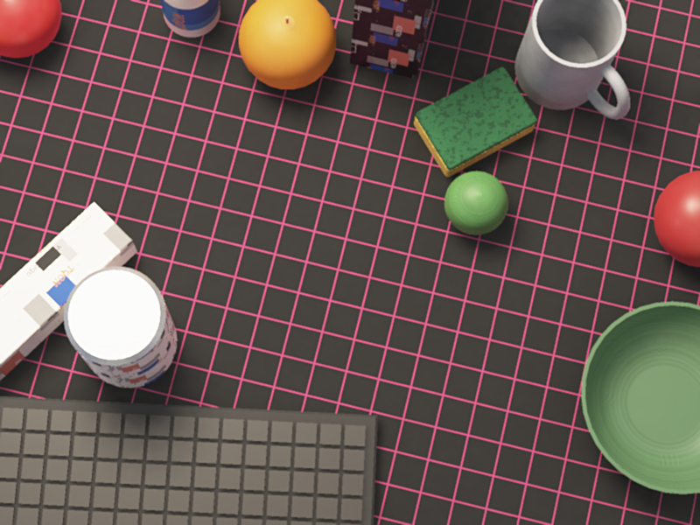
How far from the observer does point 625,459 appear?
45.67 inches

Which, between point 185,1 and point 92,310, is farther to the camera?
point 185,1

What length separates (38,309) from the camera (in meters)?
1.156

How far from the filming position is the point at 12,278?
116.2 centimetres

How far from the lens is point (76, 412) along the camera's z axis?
1.161m

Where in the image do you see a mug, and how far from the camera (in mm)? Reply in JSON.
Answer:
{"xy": [573, 43], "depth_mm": 1259}

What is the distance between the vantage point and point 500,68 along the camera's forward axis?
122.8cm

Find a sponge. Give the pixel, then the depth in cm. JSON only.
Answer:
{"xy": [474, 122], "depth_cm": 121.7}

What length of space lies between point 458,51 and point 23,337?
0.431 meters

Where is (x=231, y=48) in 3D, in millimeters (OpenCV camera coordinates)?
(-100, -180, 1253)

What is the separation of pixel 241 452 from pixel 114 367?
5.20 inches

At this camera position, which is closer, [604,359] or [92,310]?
[92,310]

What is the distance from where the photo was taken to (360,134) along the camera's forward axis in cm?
123.8

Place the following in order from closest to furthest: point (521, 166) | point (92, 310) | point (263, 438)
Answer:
point (92, 310)
point (263, 438)
point (521, 166)

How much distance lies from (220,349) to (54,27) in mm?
295

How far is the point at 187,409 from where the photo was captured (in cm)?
116.5

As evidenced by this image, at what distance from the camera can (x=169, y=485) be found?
45.29 inches

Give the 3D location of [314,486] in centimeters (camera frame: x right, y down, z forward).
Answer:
(-2.7, 17.4, 115.4)

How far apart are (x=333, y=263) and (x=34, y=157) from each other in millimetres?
262
